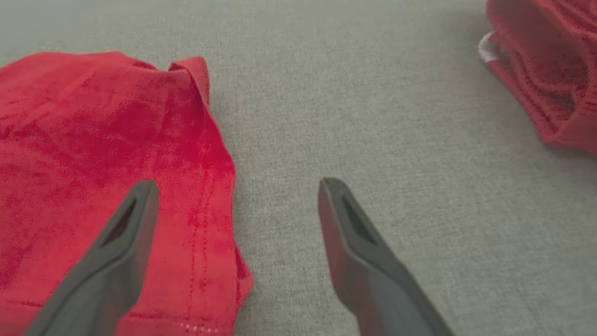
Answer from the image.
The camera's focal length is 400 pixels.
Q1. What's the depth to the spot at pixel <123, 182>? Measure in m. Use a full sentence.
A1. The spot at pixel <123, 182> lies at roughly 0.170 m from the camera.

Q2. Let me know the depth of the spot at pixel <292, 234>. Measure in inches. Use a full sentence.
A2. From where the picture was taken, the spot at pixel <292, 234> is about 7.2 in away.

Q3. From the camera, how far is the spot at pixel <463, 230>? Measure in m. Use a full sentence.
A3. In camera coordinates, the spot at pixel <463, 230> has a depth of 0.186 m.

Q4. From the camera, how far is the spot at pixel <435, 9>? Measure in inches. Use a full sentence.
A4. The spot at pixel <435, 9> is at a depth of 12.4 in.

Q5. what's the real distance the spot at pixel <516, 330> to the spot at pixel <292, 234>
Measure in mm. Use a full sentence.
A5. Measured in 3D, the distance from the spot at pixel <516, 330> to the spot at pixel <292, 234> is 91 mm.

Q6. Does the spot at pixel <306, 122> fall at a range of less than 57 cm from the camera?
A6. yes

